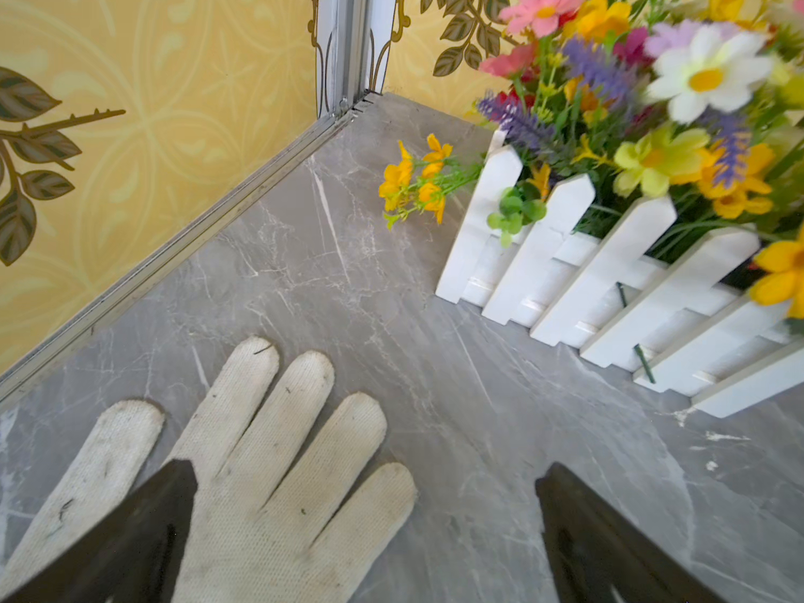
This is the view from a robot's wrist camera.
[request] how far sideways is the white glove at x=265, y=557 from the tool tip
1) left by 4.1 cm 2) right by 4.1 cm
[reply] 1
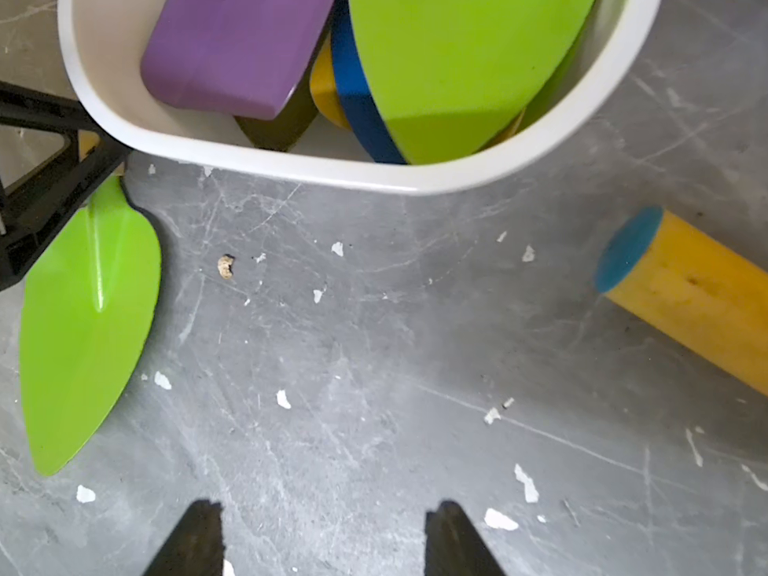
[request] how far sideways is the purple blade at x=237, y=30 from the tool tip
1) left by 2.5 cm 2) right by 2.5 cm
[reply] 1
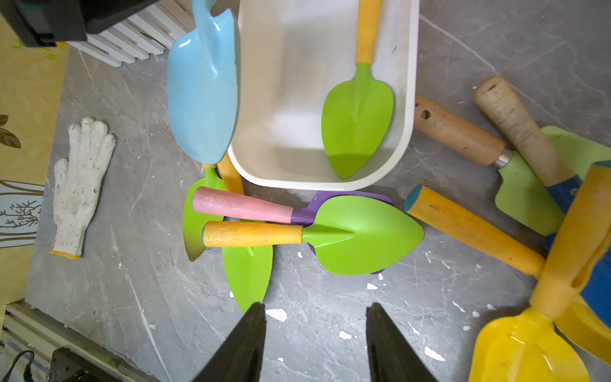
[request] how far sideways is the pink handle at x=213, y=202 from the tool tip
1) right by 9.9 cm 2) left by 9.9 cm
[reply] 2
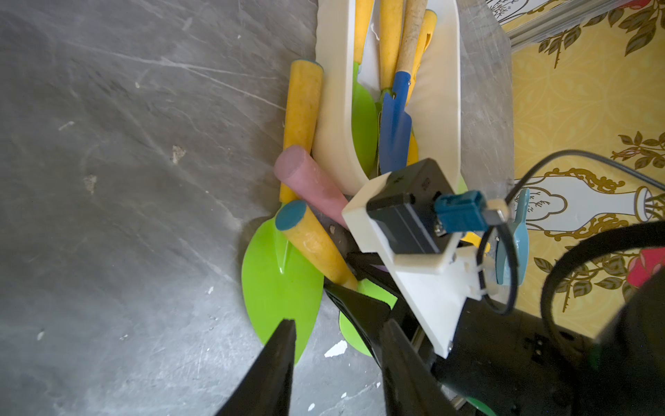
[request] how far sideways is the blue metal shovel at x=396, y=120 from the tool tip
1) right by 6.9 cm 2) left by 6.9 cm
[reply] 1
